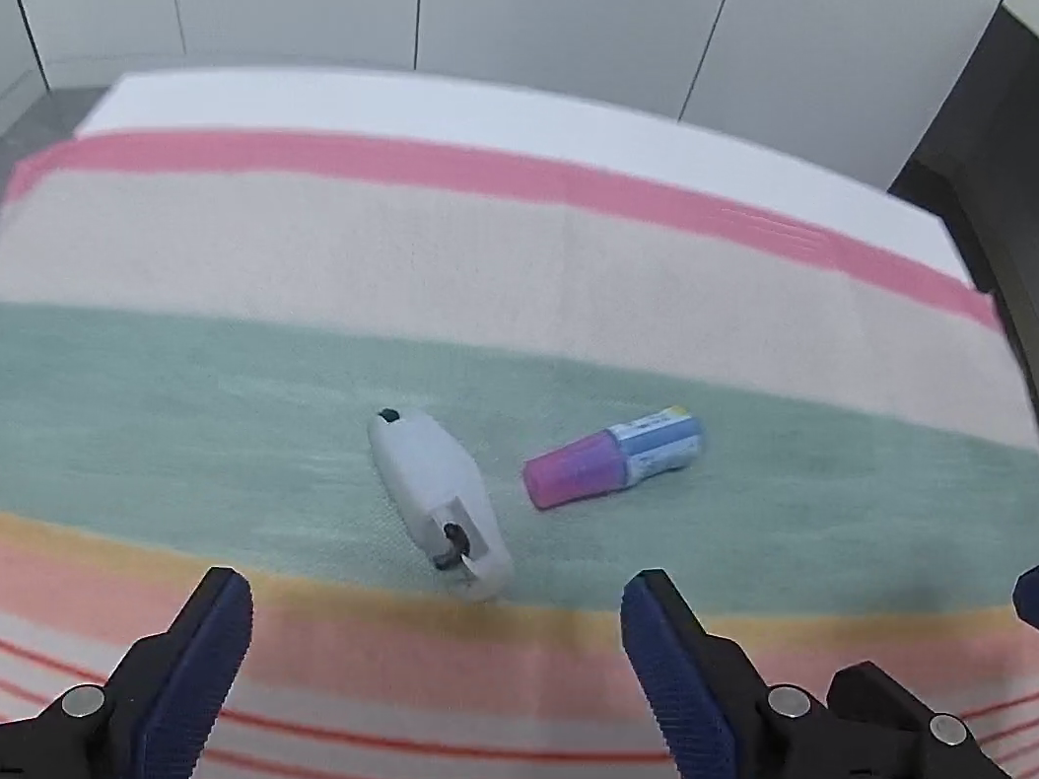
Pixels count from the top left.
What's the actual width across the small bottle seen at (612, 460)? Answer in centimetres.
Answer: 1.8 cm
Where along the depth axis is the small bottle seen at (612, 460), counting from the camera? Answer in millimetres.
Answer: 170 mm
